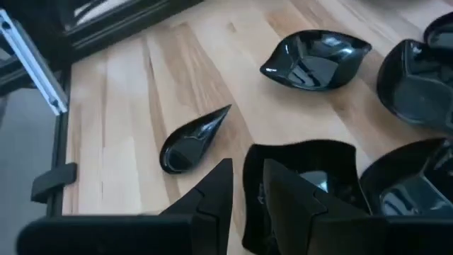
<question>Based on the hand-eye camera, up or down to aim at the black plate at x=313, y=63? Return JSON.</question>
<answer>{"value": "up"}</answer>
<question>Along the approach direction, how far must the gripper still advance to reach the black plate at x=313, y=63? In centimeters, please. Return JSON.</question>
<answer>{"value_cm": 14.6}</answer>
